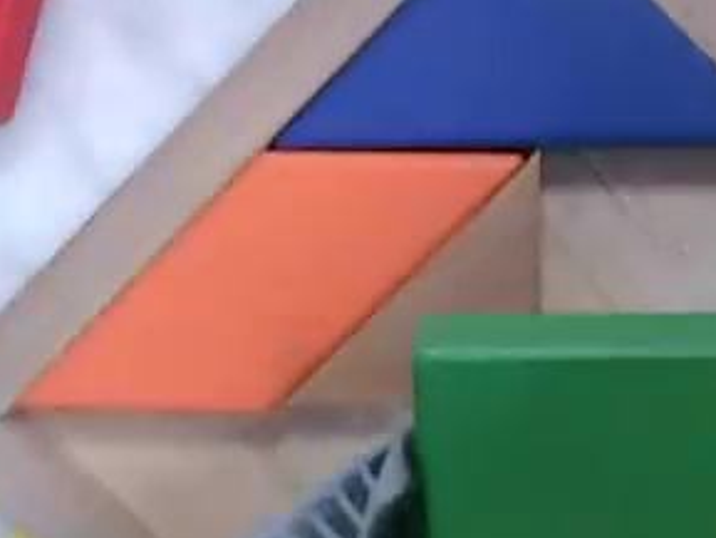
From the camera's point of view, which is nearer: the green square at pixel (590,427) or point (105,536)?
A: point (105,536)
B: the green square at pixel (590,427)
B

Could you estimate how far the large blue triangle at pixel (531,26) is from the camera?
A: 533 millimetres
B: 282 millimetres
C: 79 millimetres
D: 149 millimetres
D

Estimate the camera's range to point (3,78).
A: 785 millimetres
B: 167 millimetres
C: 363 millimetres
B

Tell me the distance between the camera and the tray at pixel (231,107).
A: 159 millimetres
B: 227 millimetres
A

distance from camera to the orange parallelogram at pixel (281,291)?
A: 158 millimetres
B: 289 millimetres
A

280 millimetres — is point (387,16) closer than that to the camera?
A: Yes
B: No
A

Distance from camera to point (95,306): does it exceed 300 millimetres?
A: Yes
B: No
B

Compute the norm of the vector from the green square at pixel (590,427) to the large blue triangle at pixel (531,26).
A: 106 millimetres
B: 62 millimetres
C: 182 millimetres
B

